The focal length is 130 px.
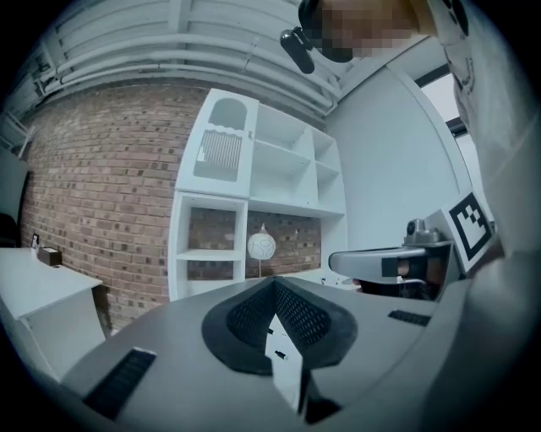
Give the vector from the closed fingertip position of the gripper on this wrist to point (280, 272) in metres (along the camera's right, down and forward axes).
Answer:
(0.051, 0.376, 0.779)

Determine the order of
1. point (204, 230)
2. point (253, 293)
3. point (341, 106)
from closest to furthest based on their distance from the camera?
1. point (253, 293)
2. point (204, 230)
3. point (341, 106)

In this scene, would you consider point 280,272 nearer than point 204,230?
No

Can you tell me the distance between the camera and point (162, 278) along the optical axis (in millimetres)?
564

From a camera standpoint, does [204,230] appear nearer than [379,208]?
Yes

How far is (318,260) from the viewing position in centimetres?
105.7

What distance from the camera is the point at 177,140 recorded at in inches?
27.32

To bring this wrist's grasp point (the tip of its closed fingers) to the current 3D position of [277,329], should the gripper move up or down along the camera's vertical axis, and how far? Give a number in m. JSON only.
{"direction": "down", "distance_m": 0.369}

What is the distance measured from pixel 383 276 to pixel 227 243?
0.786 meters

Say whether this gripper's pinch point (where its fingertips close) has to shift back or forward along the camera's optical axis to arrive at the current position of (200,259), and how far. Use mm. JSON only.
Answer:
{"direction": "forward", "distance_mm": 323}

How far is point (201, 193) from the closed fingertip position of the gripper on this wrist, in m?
0.477

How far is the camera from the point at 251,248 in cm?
55.2

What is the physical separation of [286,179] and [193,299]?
0.954 meters

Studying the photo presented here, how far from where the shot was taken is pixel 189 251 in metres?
0.525

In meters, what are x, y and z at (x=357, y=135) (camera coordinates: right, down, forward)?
(0.858, -0.797, 1.031)

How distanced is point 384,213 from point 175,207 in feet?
4.224

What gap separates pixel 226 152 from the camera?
1.721 ft

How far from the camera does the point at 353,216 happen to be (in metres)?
0.951

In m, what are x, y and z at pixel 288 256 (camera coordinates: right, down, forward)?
(0.125, 0.328, 0.937)

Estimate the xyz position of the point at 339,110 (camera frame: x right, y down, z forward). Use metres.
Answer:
(0.827, -1.285, 1.208)

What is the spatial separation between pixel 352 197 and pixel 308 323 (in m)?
1.160

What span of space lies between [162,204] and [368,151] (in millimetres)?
1647

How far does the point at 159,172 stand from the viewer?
24.87 inches

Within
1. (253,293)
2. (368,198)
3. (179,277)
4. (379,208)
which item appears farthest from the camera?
(368,198)

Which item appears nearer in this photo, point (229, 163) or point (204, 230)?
point (229, 163)

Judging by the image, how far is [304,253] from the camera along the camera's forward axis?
1004 mm

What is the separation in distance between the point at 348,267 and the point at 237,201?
480 millimetres
